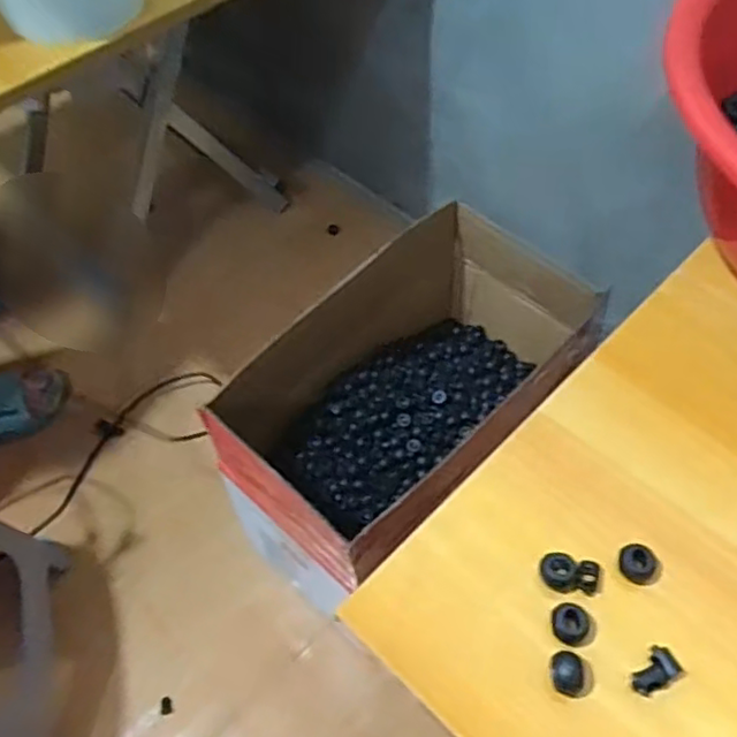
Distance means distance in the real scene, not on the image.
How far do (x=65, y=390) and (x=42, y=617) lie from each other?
0.334 metres

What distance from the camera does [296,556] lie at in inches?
29.98

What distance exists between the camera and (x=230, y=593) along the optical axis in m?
0.851

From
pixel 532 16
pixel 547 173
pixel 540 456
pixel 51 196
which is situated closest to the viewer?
pixel 540 456

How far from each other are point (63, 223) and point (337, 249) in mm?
425

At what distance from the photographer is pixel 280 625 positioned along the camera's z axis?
83.7 cm

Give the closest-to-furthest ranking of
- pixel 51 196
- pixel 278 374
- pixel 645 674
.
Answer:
pixel 645 674 < pixel 278 374 < pixel 51 196

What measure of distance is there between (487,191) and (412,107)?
6.24 inches

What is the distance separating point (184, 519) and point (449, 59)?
654mm

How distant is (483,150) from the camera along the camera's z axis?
0.946 meters

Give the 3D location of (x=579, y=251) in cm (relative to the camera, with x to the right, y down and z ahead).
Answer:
(27.1, -15.0, 93.6)

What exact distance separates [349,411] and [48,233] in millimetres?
627

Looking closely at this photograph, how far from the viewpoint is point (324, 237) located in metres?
1.181

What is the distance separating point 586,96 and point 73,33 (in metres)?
0.559

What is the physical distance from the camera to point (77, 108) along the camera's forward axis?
106.4 cm

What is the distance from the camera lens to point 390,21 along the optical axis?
36.99 inches

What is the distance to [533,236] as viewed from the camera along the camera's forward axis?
3.164 ft

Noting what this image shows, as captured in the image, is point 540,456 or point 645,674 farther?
point 540,456

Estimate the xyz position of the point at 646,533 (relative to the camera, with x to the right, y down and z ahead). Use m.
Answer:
(0.138, 0.082, 0.363)

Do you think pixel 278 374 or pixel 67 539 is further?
pixel 67 539

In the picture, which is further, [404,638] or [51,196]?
[51,196]

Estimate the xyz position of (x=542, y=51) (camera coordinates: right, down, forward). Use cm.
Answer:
(20.1, -36.6, 84.3)

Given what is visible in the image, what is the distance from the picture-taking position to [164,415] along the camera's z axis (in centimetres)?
95.2
